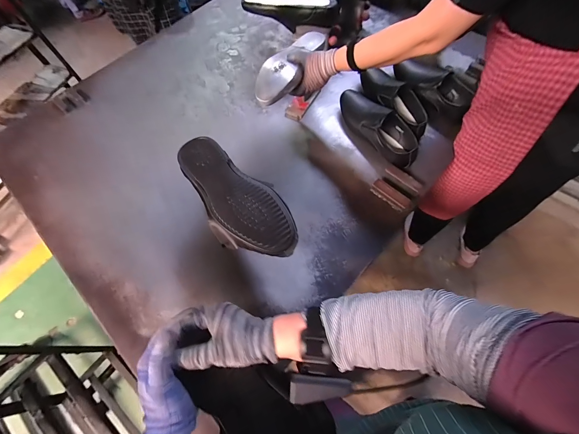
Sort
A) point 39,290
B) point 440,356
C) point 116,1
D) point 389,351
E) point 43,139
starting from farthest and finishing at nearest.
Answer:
1. point 39,290
2. point 116,1
3. point 43,139
4. point 389,351
5. point 440,356

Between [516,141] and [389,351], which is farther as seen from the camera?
[516,141]

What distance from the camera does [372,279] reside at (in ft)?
4.292

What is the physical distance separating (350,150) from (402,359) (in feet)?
1.941

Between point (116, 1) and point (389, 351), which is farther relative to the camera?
point (116, 1)

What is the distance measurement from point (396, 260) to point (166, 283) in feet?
3.629

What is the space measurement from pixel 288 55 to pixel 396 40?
0.251m

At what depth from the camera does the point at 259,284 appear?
2.018ft

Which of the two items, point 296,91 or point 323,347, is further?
point 296,91

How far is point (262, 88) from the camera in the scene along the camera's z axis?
0.647m

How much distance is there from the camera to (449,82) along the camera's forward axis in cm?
78.4

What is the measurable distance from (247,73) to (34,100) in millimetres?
1435

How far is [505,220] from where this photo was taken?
3.522ft

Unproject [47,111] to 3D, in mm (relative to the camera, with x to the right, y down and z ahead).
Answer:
(-848, -370, 922)

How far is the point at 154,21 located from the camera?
136.1 centimetres

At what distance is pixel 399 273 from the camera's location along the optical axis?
4.364 feet

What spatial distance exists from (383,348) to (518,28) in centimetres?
72.5

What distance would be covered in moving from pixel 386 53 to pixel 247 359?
64.8 centimetres

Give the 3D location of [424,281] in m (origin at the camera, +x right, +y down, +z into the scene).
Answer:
(0.684, 0.327, 1.337)

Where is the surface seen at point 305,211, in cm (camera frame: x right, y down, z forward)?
(4.2, -1.4, 70.1)

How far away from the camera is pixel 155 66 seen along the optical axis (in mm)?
989

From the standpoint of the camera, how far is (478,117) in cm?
65.4

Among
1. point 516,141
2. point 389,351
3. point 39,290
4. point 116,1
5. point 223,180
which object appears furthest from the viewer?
point 39,290
